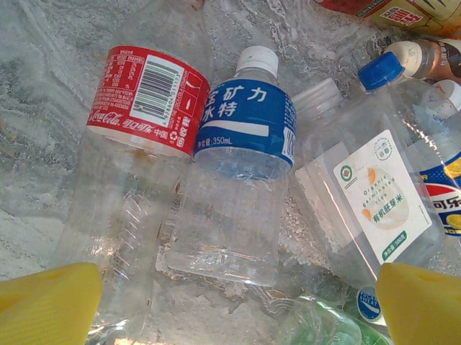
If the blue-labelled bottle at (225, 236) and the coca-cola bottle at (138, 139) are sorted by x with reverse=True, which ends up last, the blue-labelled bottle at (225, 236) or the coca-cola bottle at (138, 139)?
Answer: the coca-cola bottle
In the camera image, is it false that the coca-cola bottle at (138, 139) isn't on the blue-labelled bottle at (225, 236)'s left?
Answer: yes
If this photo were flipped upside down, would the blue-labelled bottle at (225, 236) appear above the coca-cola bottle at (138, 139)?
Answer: yes
